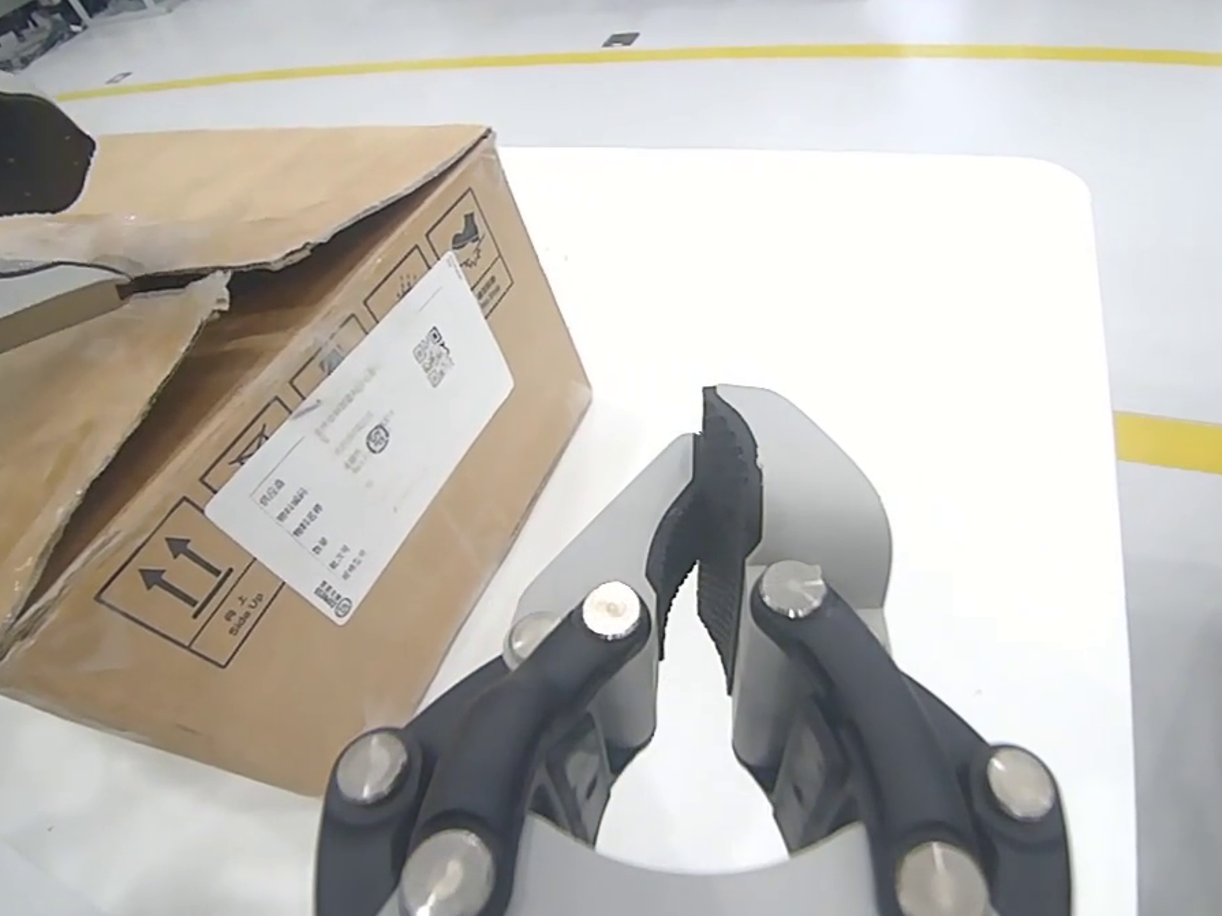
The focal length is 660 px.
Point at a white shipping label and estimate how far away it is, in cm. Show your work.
Position in the image: (343, 481)
Edges: (271, 569), (483, 318)
Span in the image = √((483 − 271)² + (569 − 318)²) = 329 px
True span ≈ 12.5 cm
Distance from the camera = focal length × true span / span in the image = 660 × 12.5 / 329 = 25.1 cm
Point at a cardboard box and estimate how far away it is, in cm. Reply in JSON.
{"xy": [216, 522], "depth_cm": 18.9}
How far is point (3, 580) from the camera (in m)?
0.152
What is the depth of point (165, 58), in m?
3.059
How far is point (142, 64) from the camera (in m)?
3.069
